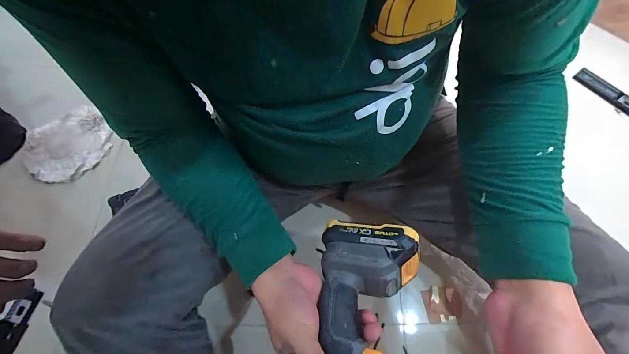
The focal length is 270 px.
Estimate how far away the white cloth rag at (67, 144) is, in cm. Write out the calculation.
Edges: (26, 168), (110, 128)
Actual size ≈ 20.7 cm
Size in pixels = √((110 − 26)² + (168 − 128)²) = 93 px
Distance from the camera = focal length × actual size ÷ size in pixels = 270 × 20.7 ÷ 93 = 60.1 cm
